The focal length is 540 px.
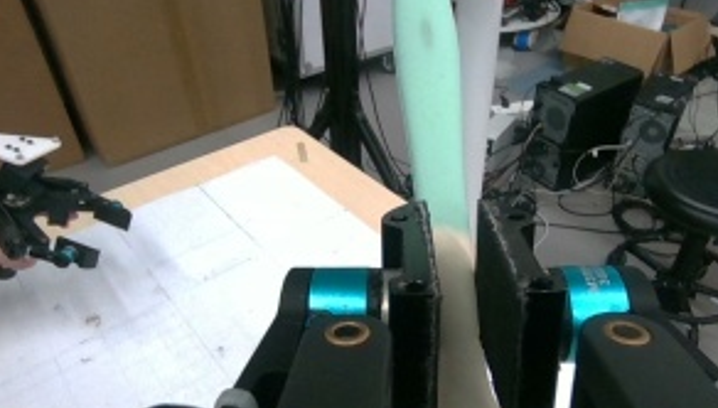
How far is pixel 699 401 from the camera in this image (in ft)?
0.170

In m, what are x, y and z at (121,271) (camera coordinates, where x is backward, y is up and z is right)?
(-0.672, -0.083, -0.289)

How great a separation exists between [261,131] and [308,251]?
1.710 meters

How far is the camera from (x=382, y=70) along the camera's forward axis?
9.048ft

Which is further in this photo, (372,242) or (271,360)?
(372,242)

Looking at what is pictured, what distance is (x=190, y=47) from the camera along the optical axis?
6.850ft

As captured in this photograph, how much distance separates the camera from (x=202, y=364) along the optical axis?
0.552 meters

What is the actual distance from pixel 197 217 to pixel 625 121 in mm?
1606

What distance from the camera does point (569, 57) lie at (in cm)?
279.1

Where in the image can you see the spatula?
(429, 119)

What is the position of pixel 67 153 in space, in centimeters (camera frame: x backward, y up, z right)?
(-208.1, 18.6, -108.3)

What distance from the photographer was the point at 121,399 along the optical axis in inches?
20.66

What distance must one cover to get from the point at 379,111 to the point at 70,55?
1.201m

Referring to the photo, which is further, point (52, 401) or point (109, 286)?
point (109, 286)

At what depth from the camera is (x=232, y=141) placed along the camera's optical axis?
2.261m

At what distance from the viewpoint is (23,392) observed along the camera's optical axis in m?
0.538

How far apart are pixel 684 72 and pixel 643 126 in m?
1.117
